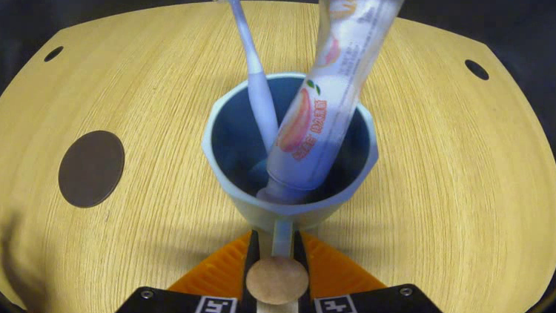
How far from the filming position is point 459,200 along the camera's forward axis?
0.189 meters

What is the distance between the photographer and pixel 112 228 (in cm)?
17.2

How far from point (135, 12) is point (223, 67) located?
0.343 metres

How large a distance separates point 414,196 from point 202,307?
0.199 m

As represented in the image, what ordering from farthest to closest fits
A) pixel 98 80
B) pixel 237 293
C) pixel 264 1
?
pixel 264 1 → pixel 98 80 → pixel 237 293

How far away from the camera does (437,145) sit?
0.217m

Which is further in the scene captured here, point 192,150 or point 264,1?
point 264,1

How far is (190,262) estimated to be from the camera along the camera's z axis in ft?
0.543

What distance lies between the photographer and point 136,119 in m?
0.224

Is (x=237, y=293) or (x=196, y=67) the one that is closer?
(x=237, y=293)

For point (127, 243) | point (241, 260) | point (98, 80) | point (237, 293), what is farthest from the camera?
point (98, 80)

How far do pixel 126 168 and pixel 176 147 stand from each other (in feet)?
0.191

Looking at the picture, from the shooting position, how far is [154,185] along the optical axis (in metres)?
0.193

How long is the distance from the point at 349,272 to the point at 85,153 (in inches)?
10.96

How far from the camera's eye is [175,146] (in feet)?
0.693

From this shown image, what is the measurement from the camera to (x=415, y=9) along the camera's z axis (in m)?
0.306

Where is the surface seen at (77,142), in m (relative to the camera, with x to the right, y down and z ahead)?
(-0.239, -0.012, 0.208)

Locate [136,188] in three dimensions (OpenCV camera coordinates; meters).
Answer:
(-0.131, 0.036, 0.191)

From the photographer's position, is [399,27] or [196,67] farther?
[399,27]

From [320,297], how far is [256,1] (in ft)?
1.561

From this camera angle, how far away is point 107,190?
18.6 centimetres

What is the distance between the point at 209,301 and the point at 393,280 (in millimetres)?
161

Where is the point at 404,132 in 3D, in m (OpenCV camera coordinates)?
(0.133, -0.026, 0.223)
